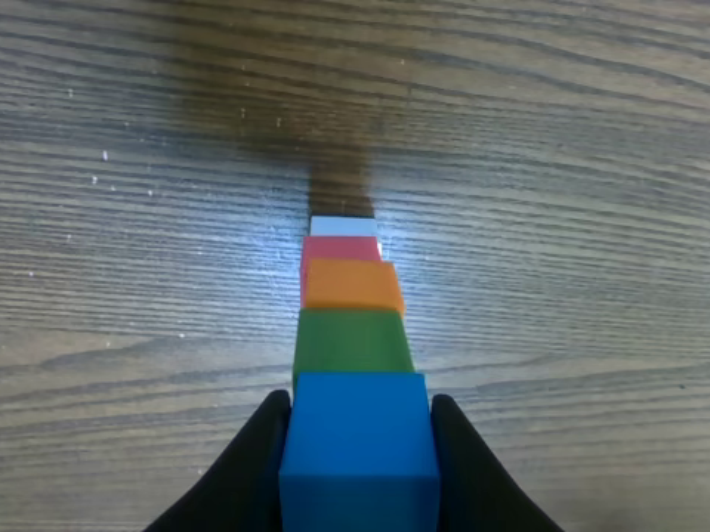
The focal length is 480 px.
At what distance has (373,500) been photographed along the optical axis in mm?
75

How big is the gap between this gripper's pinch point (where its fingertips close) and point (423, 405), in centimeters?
1.6

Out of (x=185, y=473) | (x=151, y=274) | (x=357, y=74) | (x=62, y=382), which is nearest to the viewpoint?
(x=357, y=74)

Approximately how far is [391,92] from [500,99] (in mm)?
41

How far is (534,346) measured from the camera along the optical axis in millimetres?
227

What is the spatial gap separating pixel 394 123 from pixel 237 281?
9.2cm

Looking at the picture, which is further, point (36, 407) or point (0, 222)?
point (36, 407)

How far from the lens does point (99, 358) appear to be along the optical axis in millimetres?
219

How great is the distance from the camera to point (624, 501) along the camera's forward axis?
0.276 metres

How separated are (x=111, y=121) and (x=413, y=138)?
0.366 feet

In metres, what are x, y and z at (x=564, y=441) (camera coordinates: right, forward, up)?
(0.112, 0.254, -0.094)

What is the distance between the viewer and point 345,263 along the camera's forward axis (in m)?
0.134

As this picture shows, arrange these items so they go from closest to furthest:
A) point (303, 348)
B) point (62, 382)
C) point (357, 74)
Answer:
point (303, 348), point (357, 74), point (62, 382)

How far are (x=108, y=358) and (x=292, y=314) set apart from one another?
0.286 ft

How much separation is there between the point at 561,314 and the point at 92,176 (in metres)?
0.206

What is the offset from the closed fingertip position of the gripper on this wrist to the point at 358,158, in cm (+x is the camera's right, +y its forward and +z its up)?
(0.0, 8.9, 7.1)

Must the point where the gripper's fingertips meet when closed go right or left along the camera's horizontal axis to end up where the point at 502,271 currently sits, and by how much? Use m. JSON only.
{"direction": "right", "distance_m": 0.063}

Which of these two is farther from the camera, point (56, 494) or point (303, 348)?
point (56, 494)

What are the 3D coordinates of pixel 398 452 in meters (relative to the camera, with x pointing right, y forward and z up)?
(0.007, 0.078, -0.031)

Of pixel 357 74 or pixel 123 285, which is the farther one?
pixel 123 285

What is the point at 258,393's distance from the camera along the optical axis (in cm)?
23.1

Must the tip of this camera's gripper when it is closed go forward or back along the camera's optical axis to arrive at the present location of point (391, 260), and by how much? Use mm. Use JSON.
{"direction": "forward", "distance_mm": 108}

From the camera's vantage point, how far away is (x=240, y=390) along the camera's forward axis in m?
0.230

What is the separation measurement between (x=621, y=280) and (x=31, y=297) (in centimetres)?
25.7

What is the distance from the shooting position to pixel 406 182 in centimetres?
19.1

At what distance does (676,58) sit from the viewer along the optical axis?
176mm

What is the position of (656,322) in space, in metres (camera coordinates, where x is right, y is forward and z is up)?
(0.142, 0.224, -0.027)
